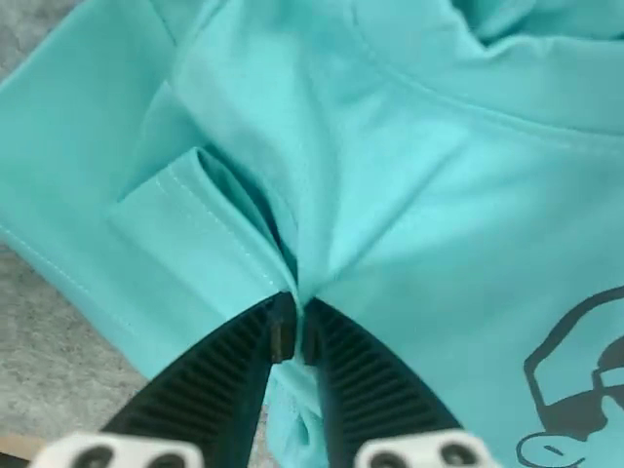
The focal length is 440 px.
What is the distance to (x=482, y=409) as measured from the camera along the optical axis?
0.529ft

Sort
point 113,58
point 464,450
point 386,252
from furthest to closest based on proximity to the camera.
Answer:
point 386,252
point 113,58
point 464,450

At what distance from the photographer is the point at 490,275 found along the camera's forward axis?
13.2 cm

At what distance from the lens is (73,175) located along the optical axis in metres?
0.126

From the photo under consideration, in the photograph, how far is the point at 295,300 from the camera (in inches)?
5.22

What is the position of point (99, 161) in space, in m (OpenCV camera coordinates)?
(-0.063, -0.021, 0.124)

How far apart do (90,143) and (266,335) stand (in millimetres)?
72

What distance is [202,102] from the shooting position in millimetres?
109

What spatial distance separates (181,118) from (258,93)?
0.023 m

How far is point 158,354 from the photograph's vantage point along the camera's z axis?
0.160m

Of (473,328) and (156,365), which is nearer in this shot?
(473,328)

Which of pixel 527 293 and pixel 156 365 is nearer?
pixel 527 293

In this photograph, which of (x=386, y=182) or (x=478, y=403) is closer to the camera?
(x=386, y=182)

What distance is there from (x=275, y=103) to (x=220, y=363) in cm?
6.2

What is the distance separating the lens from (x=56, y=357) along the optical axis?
176mm

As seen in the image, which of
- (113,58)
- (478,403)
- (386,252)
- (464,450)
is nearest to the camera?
(464,450)

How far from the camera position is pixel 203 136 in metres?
0.116

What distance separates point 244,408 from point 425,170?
0.073 metres

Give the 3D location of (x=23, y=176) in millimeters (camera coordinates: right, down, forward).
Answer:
(-84, -16, 124)

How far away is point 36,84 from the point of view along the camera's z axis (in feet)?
0.362

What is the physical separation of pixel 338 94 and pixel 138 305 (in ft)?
0.323

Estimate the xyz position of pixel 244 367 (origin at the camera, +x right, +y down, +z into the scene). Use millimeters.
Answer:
(-18, 30, 100)

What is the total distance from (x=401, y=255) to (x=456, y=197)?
2.4 cm
